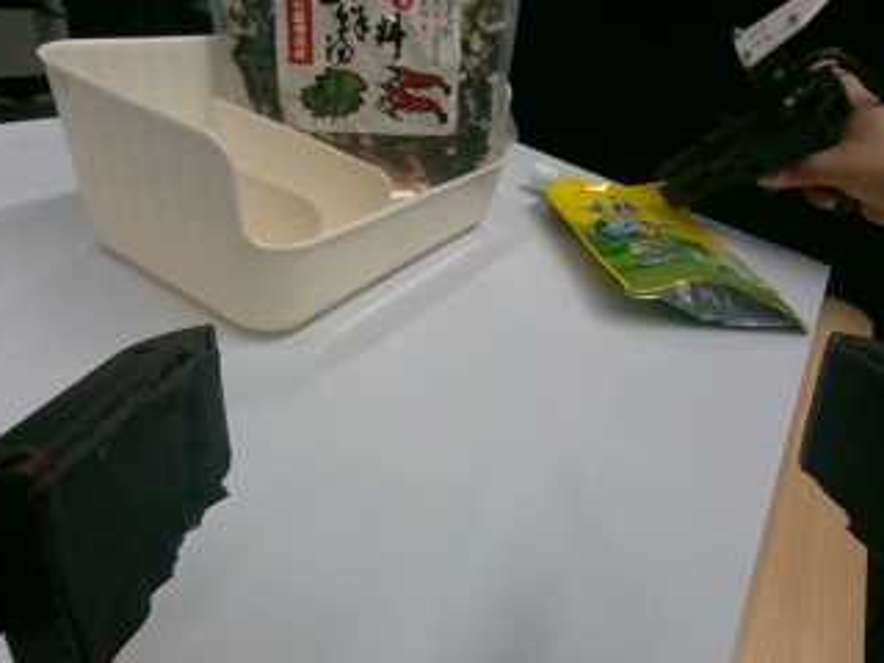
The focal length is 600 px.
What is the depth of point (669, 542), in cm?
22.4
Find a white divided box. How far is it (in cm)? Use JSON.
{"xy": [180, 216], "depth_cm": 24.6}
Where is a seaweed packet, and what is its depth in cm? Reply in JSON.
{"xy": [374, 73], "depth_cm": 32.8}
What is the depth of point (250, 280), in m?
0.248
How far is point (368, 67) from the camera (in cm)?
32.6
